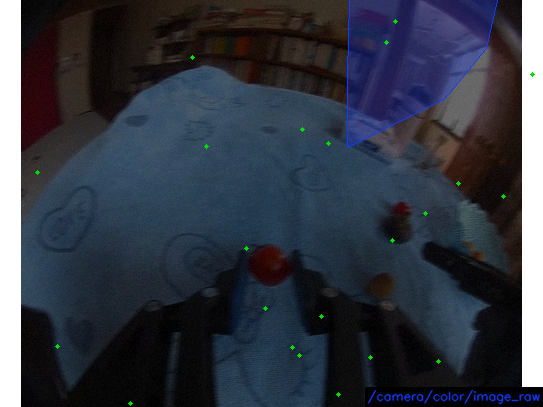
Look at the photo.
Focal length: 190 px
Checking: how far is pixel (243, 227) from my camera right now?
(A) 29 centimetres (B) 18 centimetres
B
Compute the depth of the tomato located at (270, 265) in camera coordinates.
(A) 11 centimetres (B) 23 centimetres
A
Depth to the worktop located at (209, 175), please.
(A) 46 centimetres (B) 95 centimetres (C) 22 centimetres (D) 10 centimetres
C
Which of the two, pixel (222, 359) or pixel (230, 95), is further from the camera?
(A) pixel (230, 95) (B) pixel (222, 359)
A
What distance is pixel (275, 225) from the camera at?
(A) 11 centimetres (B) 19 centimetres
B
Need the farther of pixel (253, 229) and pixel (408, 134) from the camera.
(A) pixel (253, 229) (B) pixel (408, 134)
B
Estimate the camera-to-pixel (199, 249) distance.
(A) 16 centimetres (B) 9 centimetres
A
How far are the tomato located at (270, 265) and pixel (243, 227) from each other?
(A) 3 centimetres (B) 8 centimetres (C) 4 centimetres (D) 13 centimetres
B
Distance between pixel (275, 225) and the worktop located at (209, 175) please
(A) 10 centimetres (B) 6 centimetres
A
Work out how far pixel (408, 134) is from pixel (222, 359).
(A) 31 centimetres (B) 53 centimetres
B
